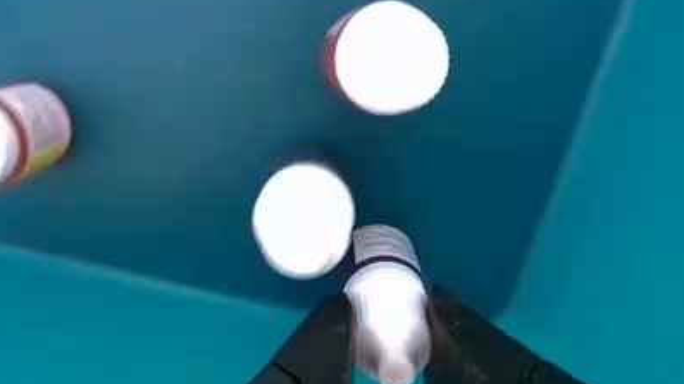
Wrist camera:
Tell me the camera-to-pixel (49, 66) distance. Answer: 11.7 centimeters
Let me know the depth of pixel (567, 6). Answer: 12.0 centimeters
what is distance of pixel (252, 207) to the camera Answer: 12.8 centimeters
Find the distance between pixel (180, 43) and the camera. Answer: 11.7 centimeters
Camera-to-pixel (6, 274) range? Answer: 12.8 centimeters
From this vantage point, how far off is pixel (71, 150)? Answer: 12.2 centimeters
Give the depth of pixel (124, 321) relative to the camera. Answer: 12.8 centimeters
